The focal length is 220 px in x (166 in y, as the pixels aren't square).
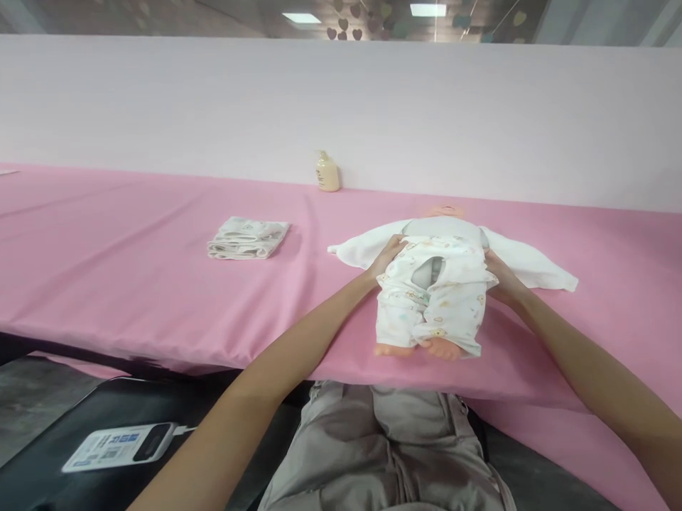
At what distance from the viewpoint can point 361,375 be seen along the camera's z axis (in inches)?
11.24

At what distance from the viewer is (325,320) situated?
30.7 cm

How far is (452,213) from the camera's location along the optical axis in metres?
0.467

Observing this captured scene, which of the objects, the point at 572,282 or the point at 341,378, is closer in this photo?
the point at 341,378

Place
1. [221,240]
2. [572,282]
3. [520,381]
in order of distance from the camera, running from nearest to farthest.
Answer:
[520,381] → [572,282] → [221,240]

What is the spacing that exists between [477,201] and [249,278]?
29.30 inches

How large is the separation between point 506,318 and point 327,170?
81.4 cm

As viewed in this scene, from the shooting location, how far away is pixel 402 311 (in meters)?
0.278

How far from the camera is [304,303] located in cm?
40.7

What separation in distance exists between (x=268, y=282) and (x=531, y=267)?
50.1 cm

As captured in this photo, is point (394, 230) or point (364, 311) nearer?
point (364, 311)

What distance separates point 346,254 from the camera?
0.485 meters

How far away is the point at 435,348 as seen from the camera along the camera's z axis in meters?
0.213

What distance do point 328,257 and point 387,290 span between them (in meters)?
0.235

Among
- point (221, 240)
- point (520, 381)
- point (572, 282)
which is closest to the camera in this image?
point (520, 381)

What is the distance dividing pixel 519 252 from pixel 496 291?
134 millimetres

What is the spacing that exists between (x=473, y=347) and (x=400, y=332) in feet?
0.290

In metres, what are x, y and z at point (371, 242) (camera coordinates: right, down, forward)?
(0.065, -0.037, 0.475)

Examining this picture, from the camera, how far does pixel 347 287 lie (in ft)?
1.141

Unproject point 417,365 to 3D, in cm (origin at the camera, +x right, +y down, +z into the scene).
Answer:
(10.0, 19.3, 27.8)

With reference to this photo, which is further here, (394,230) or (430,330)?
(394,230)

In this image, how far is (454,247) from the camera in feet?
1.024

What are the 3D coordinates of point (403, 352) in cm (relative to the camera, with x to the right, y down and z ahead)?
(7.7, 16.1, 26.5)
